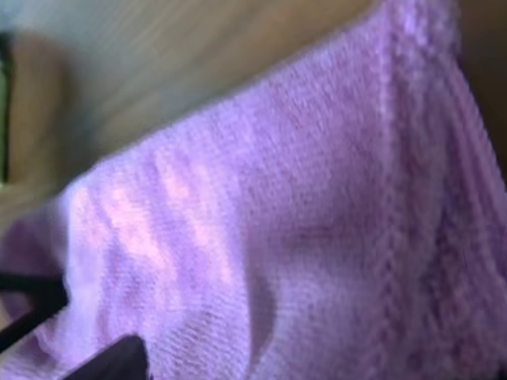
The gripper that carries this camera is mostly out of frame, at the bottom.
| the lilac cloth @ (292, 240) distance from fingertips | 0.037 metres |
